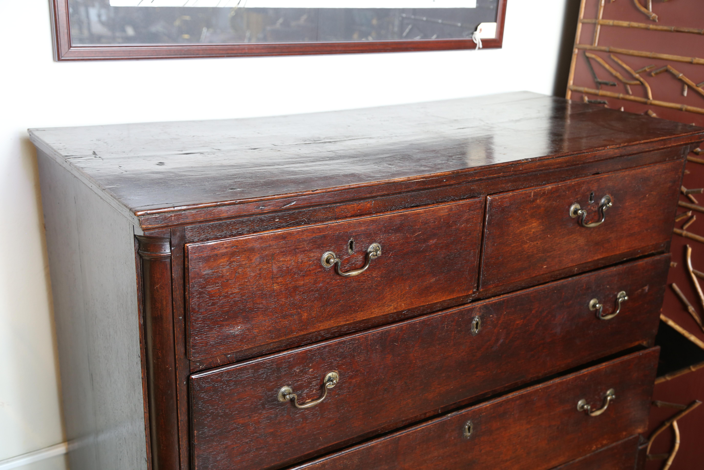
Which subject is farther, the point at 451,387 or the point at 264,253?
the point at 451,387

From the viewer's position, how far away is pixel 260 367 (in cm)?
105

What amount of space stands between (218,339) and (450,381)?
515 millimetres

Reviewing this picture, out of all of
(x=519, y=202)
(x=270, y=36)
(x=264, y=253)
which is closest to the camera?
(x=264, y=253)

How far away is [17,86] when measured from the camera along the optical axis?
1.31m

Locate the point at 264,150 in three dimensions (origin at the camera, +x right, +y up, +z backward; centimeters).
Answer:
(-17, 16, -125)

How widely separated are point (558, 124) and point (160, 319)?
1043 millimetres

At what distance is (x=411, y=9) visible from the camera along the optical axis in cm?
171

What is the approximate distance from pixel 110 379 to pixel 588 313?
1.03m

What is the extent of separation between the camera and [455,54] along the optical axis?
1870 millimetres

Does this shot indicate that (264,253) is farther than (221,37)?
No

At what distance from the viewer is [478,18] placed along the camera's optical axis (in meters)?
1.85

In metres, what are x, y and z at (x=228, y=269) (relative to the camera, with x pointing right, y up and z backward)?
(-0.19, -0.05, -0.97)

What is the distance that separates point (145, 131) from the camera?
136cm

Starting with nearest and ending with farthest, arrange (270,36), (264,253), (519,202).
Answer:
1. (264,253)
2. (519,202)
3. (270,36)

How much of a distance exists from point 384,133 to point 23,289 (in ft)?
2.85

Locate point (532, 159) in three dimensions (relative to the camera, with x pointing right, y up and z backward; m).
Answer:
(0.35, 0.14, -1.23)

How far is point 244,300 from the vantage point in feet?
3.28

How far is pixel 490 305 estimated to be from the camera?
1.30m

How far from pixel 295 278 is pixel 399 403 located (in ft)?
1.21

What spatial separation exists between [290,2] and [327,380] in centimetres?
90

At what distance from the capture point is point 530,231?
51.4 inches

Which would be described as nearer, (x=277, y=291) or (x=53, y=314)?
(x=277, y=291)
